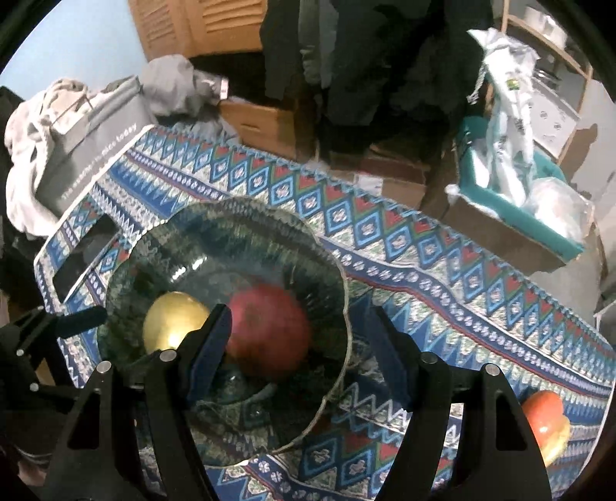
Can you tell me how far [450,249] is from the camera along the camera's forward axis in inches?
8.04

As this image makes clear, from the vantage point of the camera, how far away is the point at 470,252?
0.672ft

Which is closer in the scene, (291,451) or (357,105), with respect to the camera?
(291,451)

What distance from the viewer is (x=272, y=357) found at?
0.494 ft

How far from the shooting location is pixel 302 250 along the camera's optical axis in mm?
204

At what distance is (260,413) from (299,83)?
577mm

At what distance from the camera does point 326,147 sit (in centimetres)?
72.8

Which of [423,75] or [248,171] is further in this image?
[423,75]

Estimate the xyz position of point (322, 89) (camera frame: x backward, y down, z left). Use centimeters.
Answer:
(-42.9, -34.5, -5.3)

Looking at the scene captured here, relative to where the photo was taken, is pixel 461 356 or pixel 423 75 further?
pixel 423 75

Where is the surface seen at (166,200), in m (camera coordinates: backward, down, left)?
(-0.304, -0.071, 0.191)

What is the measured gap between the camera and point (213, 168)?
0.309 meters

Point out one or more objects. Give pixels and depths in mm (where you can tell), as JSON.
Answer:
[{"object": "patterned tablecloth", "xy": [424, 247], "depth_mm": 207}, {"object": "red-yellow fruit", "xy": [547, 428]}, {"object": "red apple", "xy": [270, 332], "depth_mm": 153}]

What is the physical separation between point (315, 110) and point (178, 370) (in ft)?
2.555

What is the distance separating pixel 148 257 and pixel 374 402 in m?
0.267

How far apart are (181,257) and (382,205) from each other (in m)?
0.237

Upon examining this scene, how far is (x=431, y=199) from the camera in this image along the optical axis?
493mm

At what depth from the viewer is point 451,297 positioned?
0.185 m
